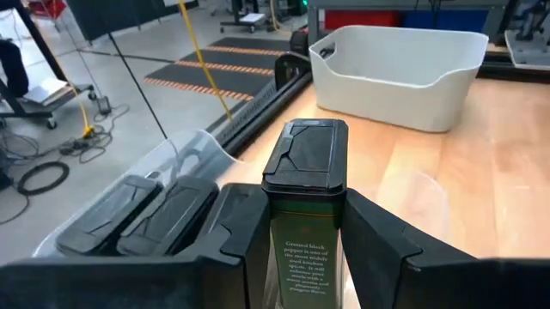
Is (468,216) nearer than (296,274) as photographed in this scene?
No

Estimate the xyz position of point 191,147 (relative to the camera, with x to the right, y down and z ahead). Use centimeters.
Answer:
(-6.1, -0.7, 19.8)

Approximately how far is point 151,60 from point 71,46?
4.166ft

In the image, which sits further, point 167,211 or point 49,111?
point 49,111

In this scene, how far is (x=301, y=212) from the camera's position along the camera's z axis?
0.100 meters

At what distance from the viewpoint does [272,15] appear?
399.1 centimetres

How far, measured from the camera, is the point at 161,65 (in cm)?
334.9

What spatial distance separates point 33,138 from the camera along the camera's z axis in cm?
221.4

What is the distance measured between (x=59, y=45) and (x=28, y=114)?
81.69 inches

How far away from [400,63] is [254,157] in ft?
0.893

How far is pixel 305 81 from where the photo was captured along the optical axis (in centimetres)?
45.3

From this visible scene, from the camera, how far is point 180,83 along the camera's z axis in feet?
9.336

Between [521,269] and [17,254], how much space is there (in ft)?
6.174

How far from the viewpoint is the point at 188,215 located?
146mm

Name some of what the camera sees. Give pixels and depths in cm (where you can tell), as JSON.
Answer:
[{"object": "black lid", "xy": [306, 154], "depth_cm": 11.0}, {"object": "dark tin", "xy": [306, 214], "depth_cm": 10.0}, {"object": "clear bin", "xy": [186, 159]}]

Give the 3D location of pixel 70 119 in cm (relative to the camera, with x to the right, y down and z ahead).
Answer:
(-183.2, -33.3, 243.7)

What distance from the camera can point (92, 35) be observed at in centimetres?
403.6

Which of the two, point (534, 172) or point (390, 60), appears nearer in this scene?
point (534, 172)
